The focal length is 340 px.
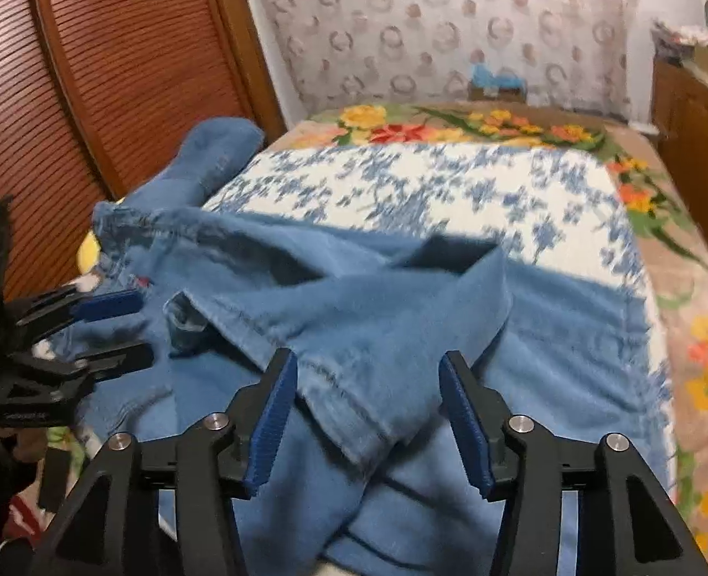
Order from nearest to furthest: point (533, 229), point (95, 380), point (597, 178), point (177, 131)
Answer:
point (95, 380) < point (533, 229) < point (597, 178) < point (177, 131)

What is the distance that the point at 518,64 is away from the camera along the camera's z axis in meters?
1.47

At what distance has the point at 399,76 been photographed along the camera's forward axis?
1798mm

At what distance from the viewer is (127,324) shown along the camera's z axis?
0.26m

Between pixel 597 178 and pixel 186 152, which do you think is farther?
pixel 186 152

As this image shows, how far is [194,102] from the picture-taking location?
3.280 ft

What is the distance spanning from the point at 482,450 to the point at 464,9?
211.0 cm

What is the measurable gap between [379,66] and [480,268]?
6.931 ft

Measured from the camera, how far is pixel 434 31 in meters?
1.51

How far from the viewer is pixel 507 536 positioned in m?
0.04

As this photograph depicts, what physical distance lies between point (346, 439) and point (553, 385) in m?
0.12

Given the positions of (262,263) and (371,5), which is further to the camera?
(371,5)

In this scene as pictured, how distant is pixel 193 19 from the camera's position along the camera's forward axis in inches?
34.01

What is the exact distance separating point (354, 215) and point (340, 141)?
96.2 centimetres

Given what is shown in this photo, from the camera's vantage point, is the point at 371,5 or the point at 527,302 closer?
the point at 527,302

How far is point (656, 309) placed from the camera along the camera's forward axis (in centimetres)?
17.9

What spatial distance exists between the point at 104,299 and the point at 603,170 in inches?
19.81

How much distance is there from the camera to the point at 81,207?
2.420ft

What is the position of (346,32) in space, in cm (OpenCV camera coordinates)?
(-6.3, -155.6, 167.1)

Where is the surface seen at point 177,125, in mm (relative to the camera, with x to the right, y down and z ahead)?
(-612, -547, 962)

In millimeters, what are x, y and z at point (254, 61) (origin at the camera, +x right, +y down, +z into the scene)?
(-668, -1464, 1811)

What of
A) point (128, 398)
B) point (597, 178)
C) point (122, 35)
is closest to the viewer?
point (128, 398)

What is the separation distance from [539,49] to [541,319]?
198.0 cm
